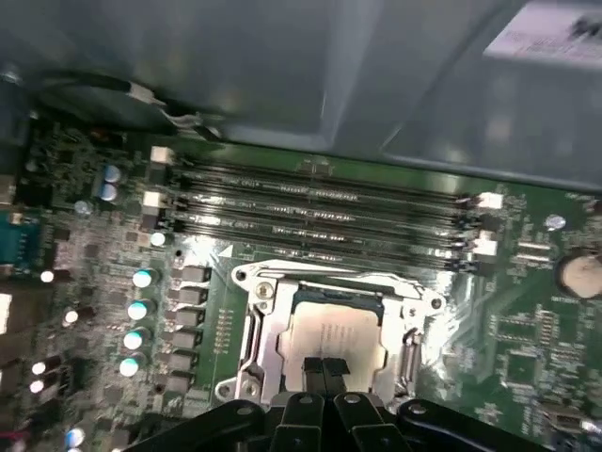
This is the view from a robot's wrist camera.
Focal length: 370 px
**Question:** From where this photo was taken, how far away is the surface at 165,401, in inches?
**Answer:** The depth is 7.1 inches.

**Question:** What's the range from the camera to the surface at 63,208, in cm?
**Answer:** Somewhere near 18.4 centimetres.

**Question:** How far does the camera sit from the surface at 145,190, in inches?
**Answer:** It's about 6.6 inches away.

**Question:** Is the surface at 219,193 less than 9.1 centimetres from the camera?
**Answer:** No.

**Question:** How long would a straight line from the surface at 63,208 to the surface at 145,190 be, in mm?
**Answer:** Best guess: 51 millimetres.

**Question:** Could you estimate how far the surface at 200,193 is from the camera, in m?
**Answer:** That's 0.181 metres.

